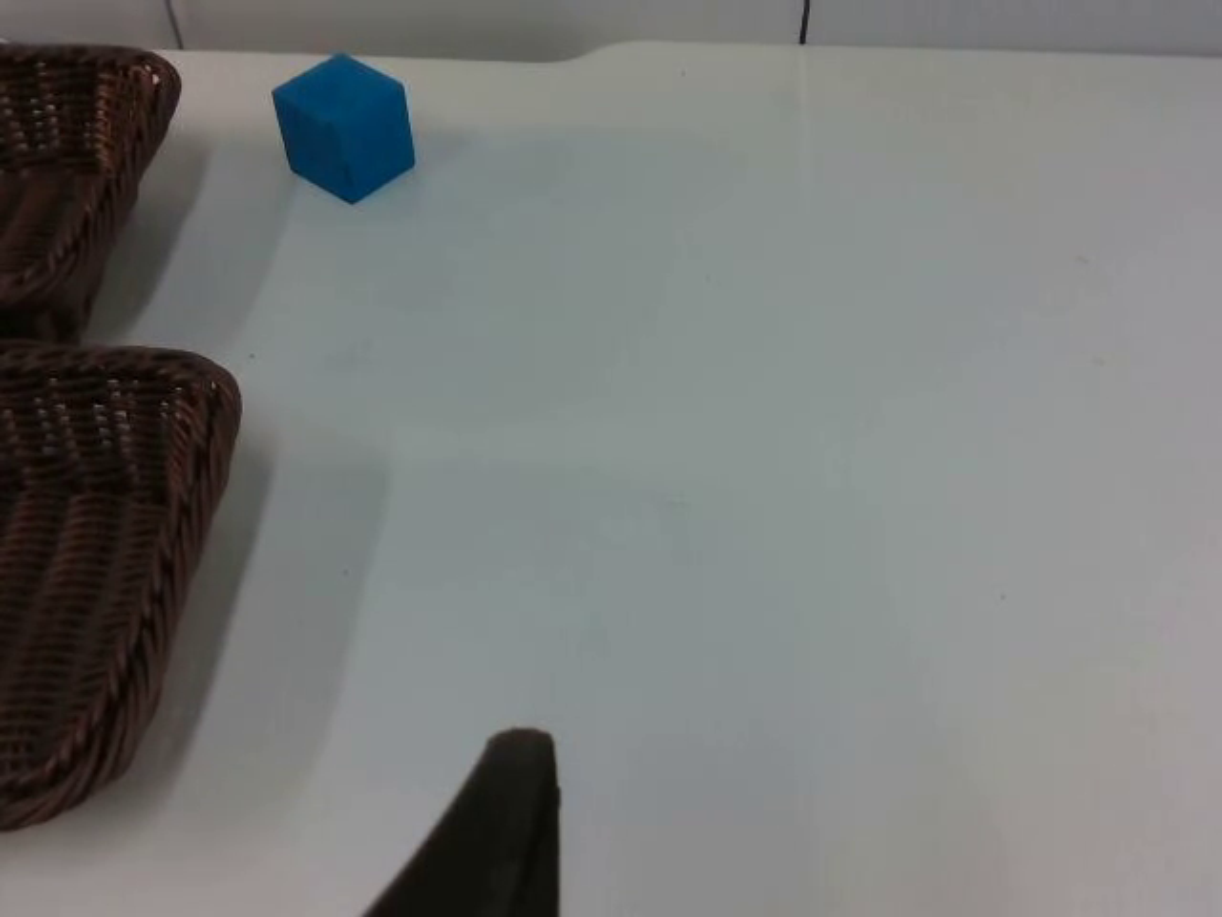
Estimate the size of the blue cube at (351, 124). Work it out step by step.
Real size ≈ 7.4 cm
Endpoints: (289, 159), (406, 95)
Size in pixels = sqrt((406 - 289)^2 + (159 - 95)^2) = 133 px
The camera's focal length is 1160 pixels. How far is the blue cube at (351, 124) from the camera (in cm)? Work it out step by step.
Depth = focal length * real size / size in pixels = 1160 * 7.4 / 133 = 64.5 cm
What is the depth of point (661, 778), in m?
0.41
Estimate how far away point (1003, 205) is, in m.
0.63
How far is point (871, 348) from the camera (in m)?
0.56
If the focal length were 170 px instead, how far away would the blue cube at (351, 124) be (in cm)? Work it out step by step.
Depth = focal length * real size / size in pixels = 170 * 7.4 / 133 = 9.5 cm
